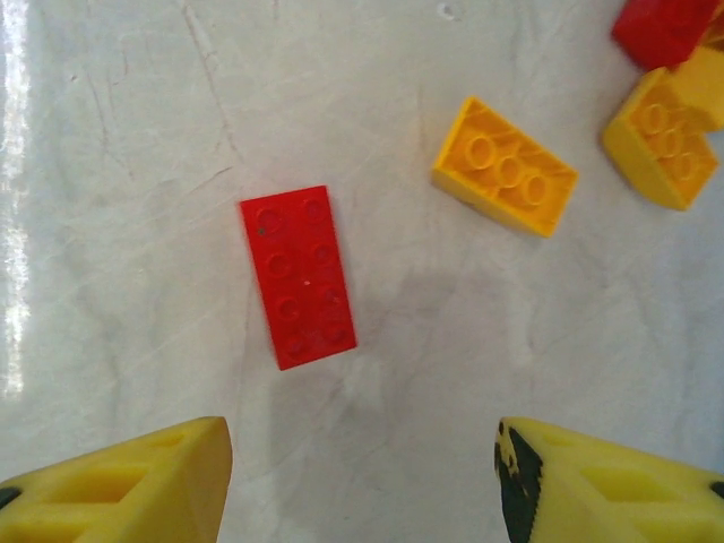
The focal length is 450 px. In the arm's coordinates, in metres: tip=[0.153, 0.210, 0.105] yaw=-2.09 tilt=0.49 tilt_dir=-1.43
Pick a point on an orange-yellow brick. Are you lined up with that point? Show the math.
Orange-yellow brick: at (491, 166)
Going straight down, the gripper lands at: (282, 340)
Offset right in the image ≈ 0.088 m
Offset up in the image ≈ 0.062 m
Image right, in the arm's axes = (cos(yaw), sin(yaw)) = (cos(-2.09), sin(-2.09)) = (-0.496, -0.868)
Image up, in the arm's axes = (-sin(yaw), cos(yaw)) = (0.868, -0.496)
Move = offset right × image right + offset up × image up = 0.088 × (-0.496, -0.868) + 0.062 × (0.868, -0.496) = (0.010, -0.107) m
Goal = tip + move = (0.153, 0.210) + (0.010, -0.107) = (0.163, 0.103) m
Length of the move = √(0.010² + (-0.107)²) = 0.107 m
Lined up (within 0.02 m)? 0.107 ≥ 0.02, so no
